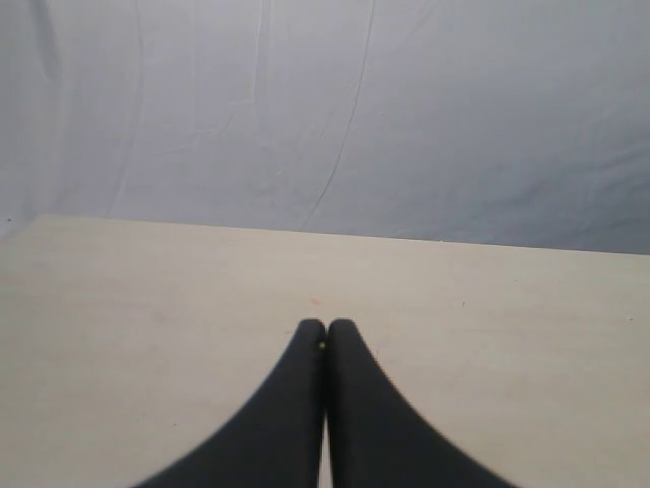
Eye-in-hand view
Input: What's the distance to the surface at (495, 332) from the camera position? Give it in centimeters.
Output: 50.0cm.
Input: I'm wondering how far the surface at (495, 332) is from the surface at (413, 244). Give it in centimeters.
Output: Just about 20.0cm.
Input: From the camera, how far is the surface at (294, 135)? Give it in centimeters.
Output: About 78.3cm.
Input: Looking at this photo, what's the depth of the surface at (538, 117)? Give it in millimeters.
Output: 773mm from the camera.
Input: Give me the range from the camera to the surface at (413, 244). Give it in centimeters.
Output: Estimated at 67.7cm.
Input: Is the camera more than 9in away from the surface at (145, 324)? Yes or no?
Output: yes
